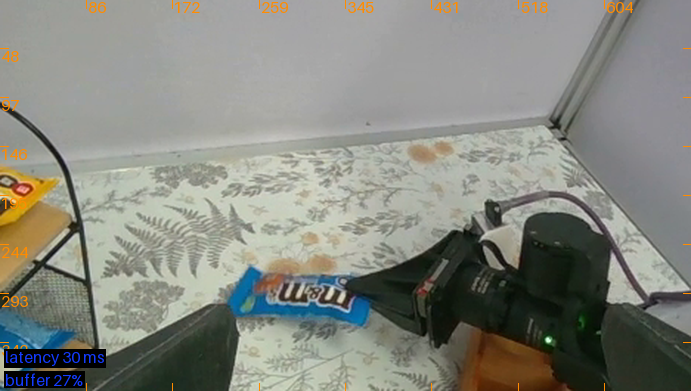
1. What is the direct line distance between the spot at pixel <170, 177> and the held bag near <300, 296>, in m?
Around 0.231 m
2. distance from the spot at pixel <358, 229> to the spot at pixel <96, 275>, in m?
Around 0.273 m
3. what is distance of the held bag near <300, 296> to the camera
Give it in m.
Around 0.601 m
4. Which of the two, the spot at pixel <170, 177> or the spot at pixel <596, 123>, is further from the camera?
The spot at pixel <596, 123>
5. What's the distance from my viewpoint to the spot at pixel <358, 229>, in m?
Around 0.736 m
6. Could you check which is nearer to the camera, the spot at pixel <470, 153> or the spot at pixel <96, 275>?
The spot at pixel <96, 275>
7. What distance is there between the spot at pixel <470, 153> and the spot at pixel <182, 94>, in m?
Around 0.392 m
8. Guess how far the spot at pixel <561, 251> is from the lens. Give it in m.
Around 0.464 m
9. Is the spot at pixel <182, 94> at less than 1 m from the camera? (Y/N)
Y
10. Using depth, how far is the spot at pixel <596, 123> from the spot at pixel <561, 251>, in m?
Around 0.590 m
